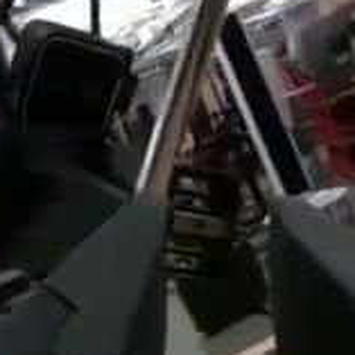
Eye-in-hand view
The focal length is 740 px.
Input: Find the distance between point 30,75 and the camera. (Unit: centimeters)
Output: 34.0cm.
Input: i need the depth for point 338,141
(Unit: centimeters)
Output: 476.9cm.
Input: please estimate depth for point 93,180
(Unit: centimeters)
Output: 30.1cm.
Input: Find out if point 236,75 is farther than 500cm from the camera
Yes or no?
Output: No.
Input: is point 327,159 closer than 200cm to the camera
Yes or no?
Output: No.
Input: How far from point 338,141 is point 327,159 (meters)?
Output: 0.138m.
